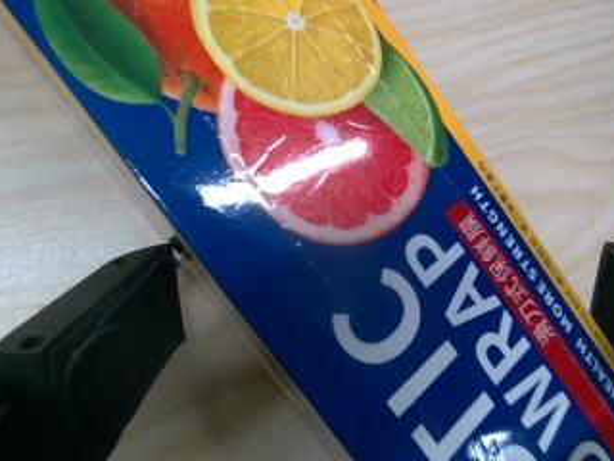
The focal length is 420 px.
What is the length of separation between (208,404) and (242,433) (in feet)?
0.04

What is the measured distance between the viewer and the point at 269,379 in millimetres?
106

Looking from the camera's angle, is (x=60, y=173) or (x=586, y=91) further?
(x=586, y=91)

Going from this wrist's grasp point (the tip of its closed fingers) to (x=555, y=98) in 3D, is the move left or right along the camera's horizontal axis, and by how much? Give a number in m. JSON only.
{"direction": "right", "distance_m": 0.078}

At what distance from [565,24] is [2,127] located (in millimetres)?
198

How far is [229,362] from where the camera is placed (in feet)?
0.34

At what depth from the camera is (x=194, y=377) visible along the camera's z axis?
0.10m

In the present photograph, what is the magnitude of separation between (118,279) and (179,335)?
0.102 ft

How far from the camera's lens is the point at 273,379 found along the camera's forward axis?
0.11m

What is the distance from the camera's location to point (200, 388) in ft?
0.33

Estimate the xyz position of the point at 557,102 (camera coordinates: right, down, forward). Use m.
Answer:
(0.098, -0.050, 0.155)

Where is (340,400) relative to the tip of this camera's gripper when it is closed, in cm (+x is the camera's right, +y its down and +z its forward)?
(-1.3, 2.2, -4.0)

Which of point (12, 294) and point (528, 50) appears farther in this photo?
point (528, 50)

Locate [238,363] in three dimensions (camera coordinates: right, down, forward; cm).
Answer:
(-1.7, 3.3, 10.5)

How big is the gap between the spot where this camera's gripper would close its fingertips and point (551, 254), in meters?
0.07

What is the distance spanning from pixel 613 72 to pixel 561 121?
0.150ft

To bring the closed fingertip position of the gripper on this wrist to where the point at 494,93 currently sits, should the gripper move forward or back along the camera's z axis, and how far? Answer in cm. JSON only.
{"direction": "forward", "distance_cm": 3.3}

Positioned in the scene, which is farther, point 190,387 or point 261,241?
point 190,387

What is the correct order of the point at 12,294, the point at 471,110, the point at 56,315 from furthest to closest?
1. the point at 471,110
2. the point at 12,294
3. the point at 56,315

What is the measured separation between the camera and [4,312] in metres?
0.09

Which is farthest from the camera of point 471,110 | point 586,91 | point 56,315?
point 586,91

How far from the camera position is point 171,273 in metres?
0.08

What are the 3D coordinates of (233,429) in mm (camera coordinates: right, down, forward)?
(-18, 48, 102)

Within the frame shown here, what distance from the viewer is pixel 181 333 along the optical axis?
9.9 cm

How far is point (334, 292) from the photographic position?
0.246 feet
